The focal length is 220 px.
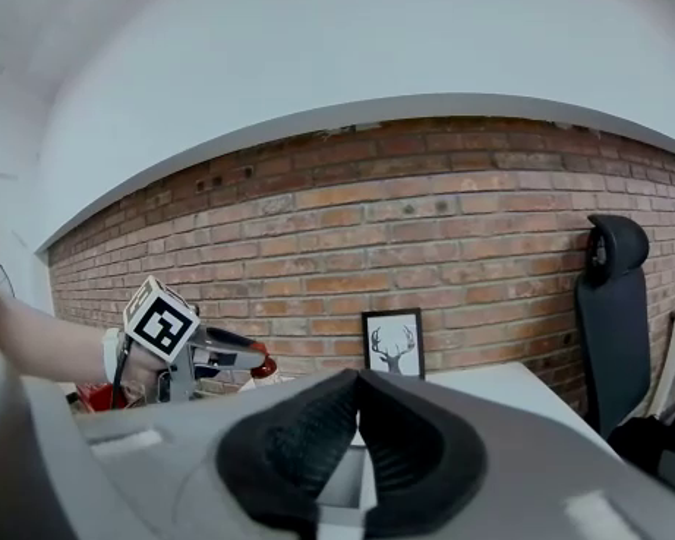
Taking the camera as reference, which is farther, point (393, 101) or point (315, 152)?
point (315, 152)

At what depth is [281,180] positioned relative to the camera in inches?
23.58

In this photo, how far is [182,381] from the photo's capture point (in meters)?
0.243

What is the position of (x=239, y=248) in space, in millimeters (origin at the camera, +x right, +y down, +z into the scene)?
(-298, -64, 647)

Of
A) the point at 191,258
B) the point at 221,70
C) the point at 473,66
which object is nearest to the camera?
the point at 473,66

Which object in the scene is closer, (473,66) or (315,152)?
(473,66)

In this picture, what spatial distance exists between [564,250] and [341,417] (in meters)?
0.731

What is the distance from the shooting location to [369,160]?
0.540 metres

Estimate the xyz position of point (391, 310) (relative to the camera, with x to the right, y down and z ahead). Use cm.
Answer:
(13.8, 10.7, 55.3)

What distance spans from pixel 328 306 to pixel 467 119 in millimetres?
649

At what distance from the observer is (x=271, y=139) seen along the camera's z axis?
0.536m

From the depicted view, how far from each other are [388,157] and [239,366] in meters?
0.564

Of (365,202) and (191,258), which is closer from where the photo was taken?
(365,202)

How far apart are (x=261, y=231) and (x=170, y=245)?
0.402 m

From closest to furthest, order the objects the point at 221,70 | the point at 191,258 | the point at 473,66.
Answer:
the point at 473,66 → the point at 221,70 → the point at 191,258

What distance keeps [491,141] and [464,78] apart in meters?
0.200

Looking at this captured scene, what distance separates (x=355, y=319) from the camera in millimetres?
588

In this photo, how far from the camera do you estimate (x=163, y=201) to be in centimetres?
71.3

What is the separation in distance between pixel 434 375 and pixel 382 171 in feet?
1.872

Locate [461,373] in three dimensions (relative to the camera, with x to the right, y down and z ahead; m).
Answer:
(0.335, 0.292, 0.524)

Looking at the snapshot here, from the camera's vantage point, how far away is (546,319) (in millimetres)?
467

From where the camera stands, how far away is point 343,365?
0.609 meters

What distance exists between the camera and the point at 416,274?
0.542m
